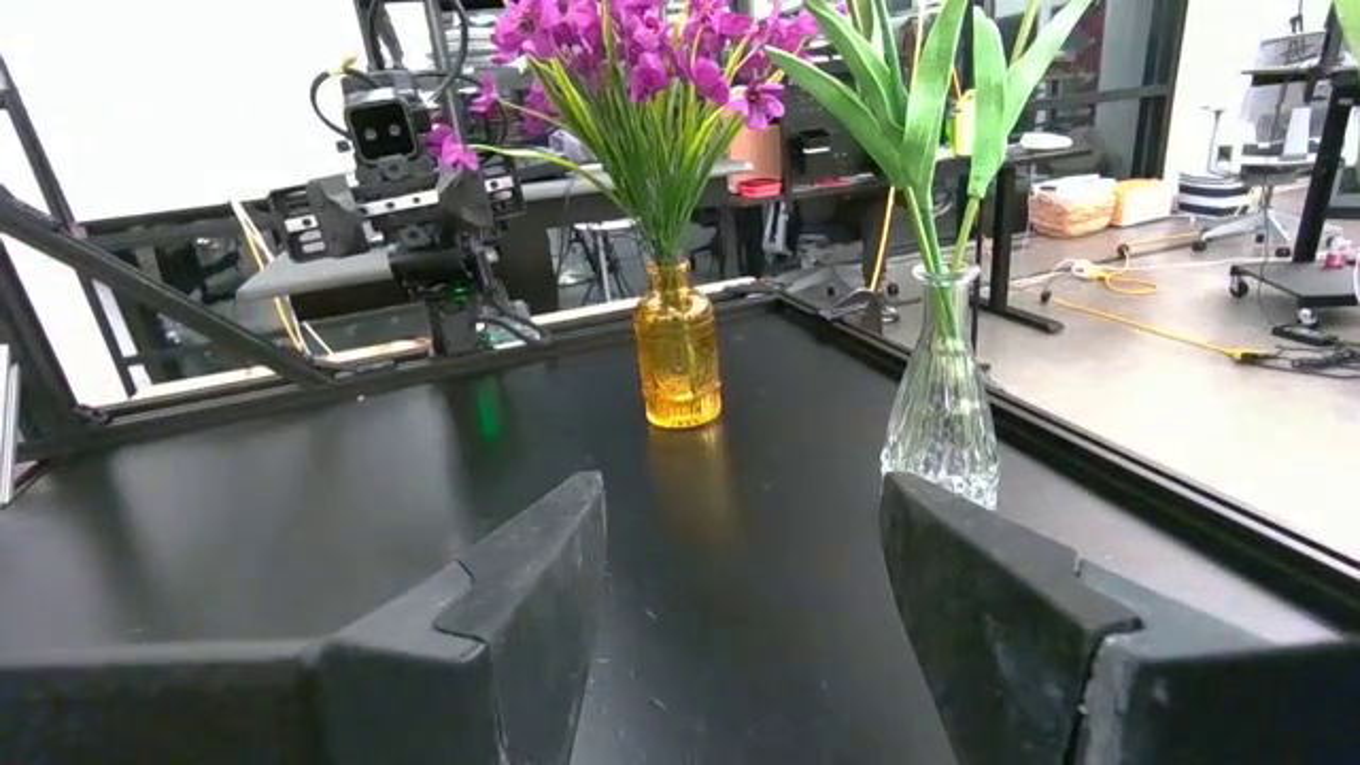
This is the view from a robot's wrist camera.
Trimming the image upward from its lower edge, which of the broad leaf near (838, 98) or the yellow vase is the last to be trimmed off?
the broad leaf

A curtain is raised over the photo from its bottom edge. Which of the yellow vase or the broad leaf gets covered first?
the yellow vase

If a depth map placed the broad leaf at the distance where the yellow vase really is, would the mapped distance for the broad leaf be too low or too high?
too high

